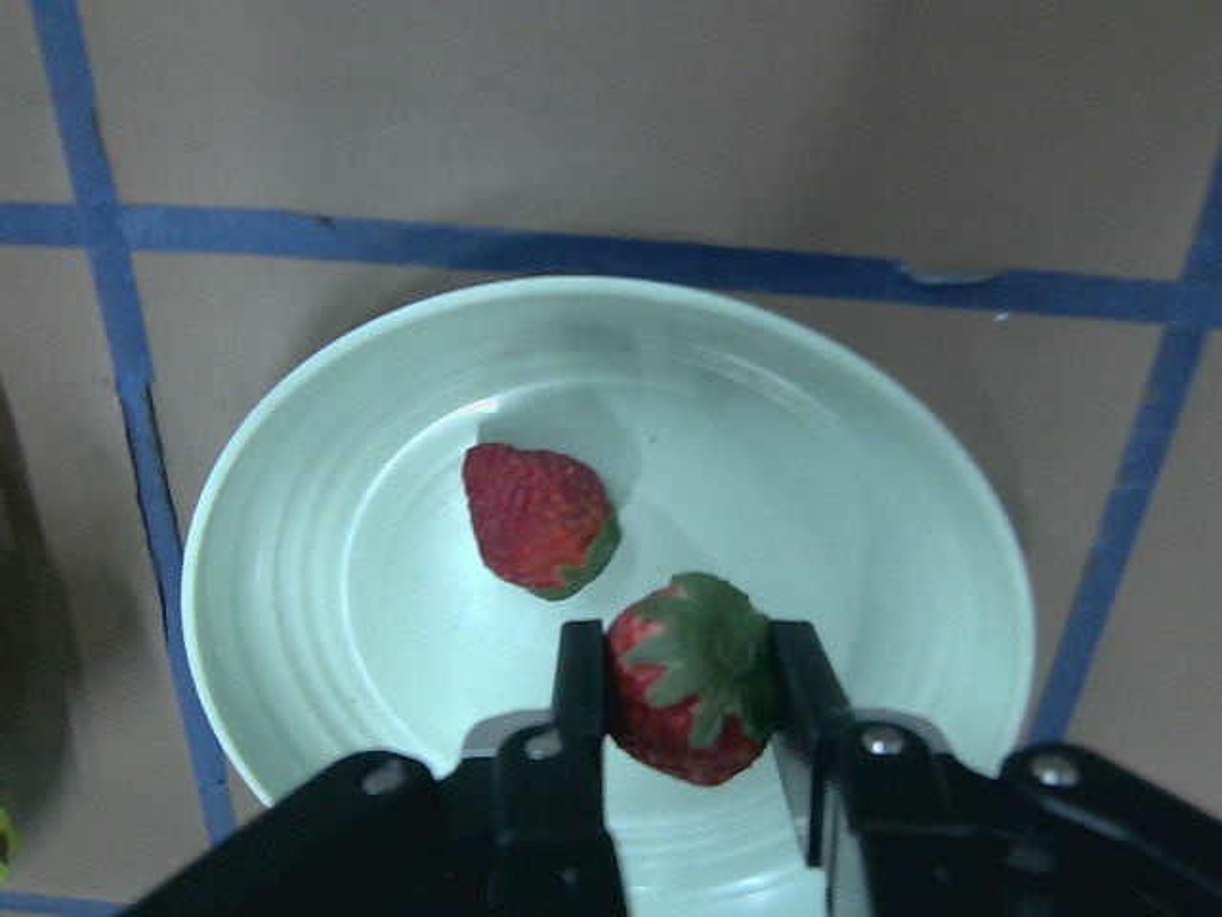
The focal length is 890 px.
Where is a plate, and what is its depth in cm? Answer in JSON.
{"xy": [766, 463], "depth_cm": 20.4}
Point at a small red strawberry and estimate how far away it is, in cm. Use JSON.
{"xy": [545, 524], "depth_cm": 19.3}
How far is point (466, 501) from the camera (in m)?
0.213
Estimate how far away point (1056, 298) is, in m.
0.191
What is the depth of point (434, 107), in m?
0.180
